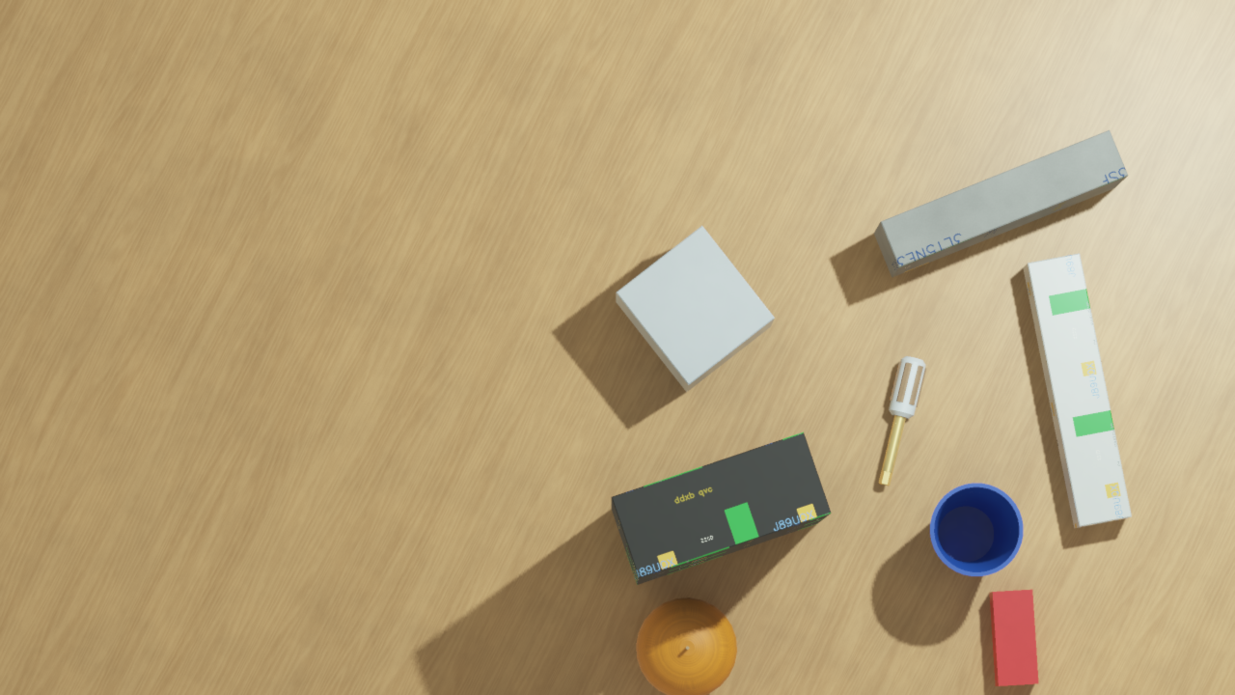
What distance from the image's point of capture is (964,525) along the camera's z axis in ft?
10.896

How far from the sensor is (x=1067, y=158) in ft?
10.696

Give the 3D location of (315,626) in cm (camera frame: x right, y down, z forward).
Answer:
(-22.8, 21.1, 331.9)

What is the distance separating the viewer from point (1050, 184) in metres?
3.259

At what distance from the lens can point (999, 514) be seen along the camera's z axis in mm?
3283

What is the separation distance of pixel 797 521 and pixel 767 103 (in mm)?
391

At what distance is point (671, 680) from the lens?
3256mm

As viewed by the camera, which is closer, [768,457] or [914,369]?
[768,457]

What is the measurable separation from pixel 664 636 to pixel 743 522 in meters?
0.177

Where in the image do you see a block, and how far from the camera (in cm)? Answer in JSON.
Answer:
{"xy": [1014, 637], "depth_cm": 329.1}

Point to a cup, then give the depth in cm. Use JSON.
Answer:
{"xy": [976, 529], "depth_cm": 332.1}

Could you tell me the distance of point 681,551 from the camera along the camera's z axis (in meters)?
3.109

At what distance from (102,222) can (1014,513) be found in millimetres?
726

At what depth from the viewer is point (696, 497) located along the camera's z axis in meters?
3.112

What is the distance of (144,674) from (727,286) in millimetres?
530

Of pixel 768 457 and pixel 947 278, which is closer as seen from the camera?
pixel 768 457

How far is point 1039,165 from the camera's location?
3.260 meters

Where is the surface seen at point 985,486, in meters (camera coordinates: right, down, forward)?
(0.270, 0.102, 3.227)
